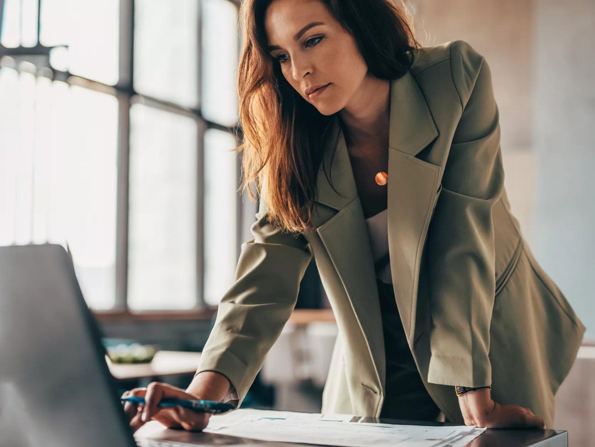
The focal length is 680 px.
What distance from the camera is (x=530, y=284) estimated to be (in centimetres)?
107

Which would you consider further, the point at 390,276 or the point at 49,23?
the point at 49,23

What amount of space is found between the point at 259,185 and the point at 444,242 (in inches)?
14.4

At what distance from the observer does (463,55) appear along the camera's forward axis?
3.48ft

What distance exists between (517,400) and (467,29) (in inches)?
292

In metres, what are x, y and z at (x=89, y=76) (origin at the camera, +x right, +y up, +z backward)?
(-1.55, 1.10, -5.06)

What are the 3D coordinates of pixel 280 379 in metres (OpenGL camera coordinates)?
(-0.10, -0.94, -4.10)

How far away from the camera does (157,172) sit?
5.74 m

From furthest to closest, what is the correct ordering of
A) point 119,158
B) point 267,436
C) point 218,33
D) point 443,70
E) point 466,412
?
point 218,33 > point 119,158 > point 443,70 > point 466,412 > point 267,436

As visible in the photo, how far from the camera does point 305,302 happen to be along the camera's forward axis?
7.83m

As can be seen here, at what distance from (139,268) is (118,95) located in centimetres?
140

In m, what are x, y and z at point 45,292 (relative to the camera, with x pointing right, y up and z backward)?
(-0.19, -0.05, -0.51)

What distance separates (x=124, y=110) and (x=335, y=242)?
467cm

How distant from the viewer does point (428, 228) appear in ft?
3.31

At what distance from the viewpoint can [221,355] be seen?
905 mm

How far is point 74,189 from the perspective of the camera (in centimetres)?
486

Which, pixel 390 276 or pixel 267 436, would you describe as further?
pixel 390 276

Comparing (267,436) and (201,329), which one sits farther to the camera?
(201,329)

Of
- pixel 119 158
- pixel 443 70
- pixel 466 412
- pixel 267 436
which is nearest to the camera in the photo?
pixel 267 436

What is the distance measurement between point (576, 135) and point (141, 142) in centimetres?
436

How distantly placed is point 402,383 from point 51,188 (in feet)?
13.1

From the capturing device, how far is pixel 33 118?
14.4 feet

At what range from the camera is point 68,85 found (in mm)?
4793
